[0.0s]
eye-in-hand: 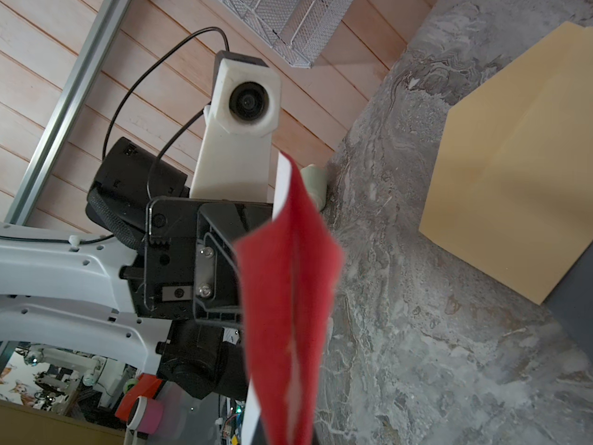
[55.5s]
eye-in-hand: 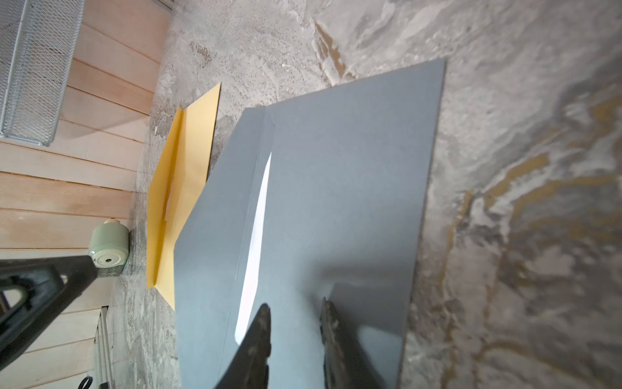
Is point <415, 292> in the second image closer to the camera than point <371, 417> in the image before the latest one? yes
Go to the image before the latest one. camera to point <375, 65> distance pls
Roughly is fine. approximately 62 cm
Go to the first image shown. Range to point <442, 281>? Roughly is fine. approximately 29 cm
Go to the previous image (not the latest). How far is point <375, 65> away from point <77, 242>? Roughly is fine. approximately 58 cm
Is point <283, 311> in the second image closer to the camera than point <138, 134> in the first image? yes
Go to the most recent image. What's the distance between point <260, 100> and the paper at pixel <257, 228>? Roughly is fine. approximately 9 cm
